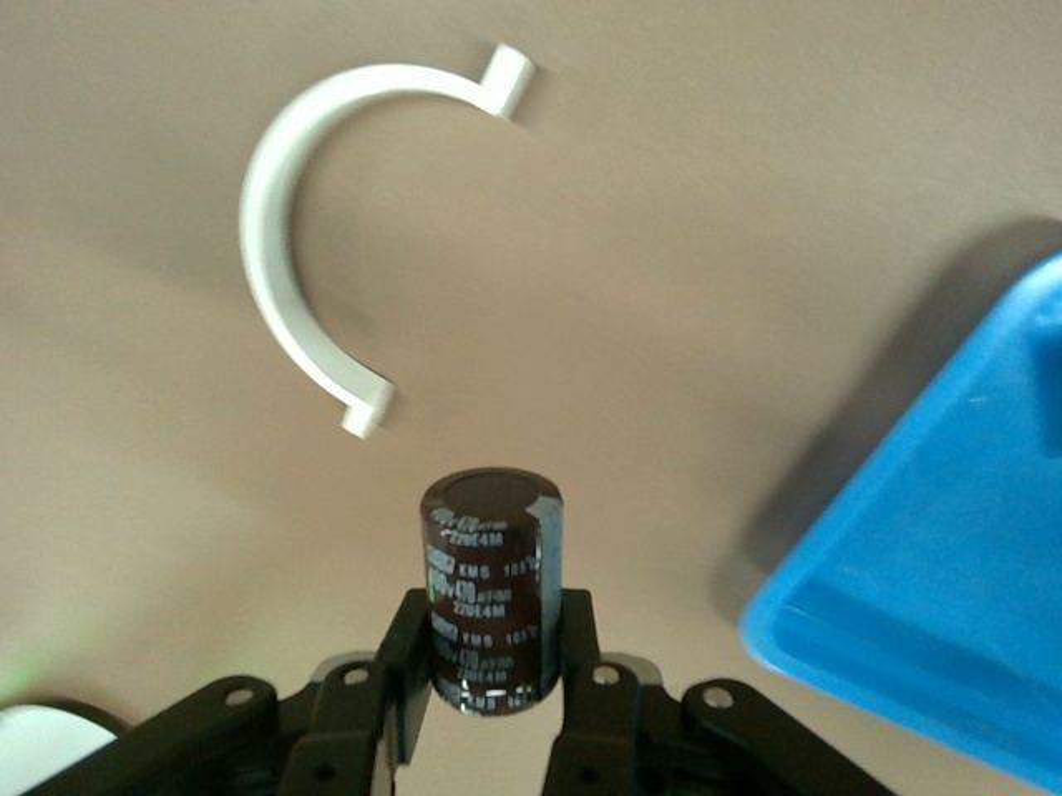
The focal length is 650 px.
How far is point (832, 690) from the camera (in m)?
0.357
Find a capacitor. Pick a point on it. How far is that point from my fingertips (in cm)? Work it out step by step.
Where the fingertips would meet: pixel (496, 648), depth: about 16.4 cm
Capacitor: pixel (492, 521), depth: about 12.4 cm
Forward = object depth - fingertip depth = 12.4 - 16.4 = -4.0 cm
Right of the fingertips: about 0.2 cm
Down from the fingertips: about -4.0 cm
Total distance = sqrt(forward^2 + right^2 + down^2) = sqrt((-4.0)^2 + 0.2^2 + (-4.0)^2) = 5.7 cm
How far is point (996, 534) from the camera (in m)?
0.336
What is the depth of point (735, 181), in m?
0.284
